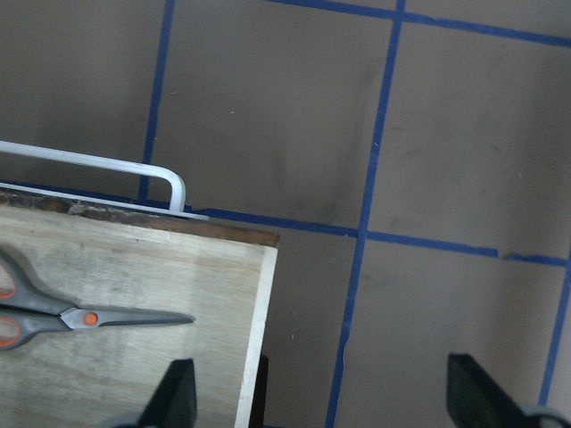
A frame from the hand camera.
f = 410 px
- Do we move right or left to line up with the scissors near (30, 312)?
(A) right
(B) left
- B
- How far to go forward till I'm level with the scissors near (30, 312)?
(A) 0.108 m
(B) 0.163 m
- B
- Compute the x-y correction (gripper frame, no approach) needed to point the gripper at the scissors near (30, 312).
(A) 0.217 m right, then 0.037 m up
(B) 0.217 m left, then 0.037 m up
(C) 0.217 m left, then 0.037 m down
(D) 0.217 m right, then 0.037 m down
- C
